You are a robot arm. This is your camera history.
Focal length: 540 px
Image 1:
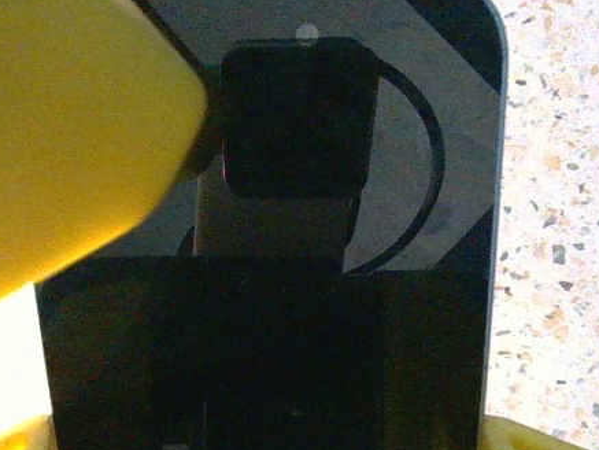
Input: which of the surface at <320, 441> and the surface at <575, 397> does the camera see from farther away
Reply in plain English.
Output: The more distant is the surface at <575, 397>.
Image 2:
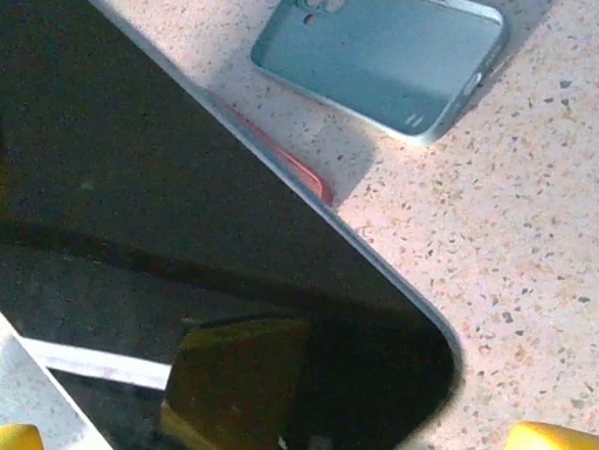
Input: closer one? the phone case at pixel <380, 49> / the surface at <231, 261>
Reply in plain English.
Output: It looks like the surface at <231, 261> is nearer.
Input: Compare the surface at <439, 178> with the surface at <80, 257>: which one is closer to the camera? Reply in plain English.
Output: Should be the surface at <80, 257>.
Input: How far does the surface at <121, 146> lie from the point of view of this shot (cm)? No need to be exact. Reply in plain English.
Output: Somewhere near 11 cm.
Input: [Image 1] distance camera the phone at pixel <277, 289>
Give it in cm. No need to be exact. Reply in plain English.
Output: 8 cm, roughly.
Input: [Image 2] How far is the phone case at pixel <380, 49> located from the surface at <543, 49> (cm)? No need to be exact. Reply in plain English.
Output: About 8 cm, straight-line.
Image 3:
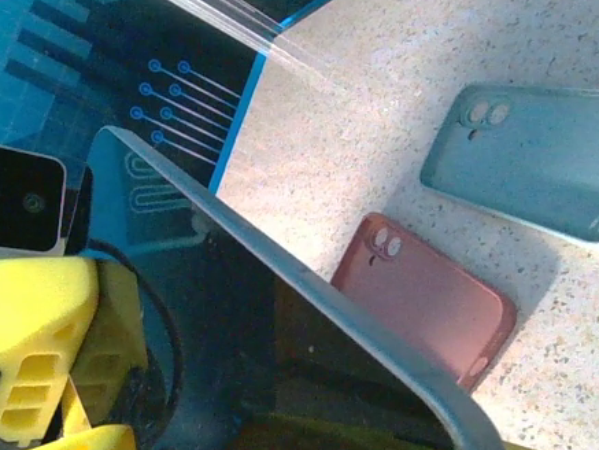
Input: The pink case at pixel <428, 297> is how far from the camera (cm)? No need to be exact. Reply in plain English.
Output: It's roughly 33 cm from the lens.
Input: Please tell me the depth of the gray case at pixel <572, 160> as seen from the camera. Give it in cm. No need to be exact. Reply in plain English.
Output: About 28 cm.
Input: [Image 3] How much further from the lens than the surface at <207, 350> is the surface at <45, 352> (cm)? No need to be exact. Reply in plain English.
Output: by 3 cm
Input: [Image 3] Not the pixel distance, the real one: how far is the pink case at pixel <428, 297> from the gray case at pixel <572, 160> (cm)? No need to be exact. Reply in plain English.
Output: I get 11 cm.
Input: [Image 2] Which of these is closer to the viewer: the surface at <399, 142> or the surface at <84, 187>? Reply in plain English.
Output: The surface at <84, 187>.
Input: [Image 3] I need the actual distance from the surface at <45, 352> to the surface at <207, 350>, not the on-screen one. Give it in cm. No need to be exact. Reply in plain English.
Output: About 6 cm, straight-line.
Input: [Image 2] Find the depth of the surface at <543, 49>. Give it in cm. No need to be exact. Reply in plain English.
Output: Somewhere near 26 cm.
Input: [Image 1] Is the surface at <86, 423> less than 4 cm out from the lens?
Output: Nope
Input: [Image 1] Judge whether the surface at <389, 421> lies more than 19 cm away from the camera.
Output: Nope
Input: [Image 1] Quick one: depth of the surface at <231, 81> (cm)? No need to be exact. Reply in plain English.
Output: The depth is 8 cm.
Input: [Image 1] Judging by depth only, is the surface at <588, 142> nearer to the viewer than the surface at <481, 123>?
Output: Nope
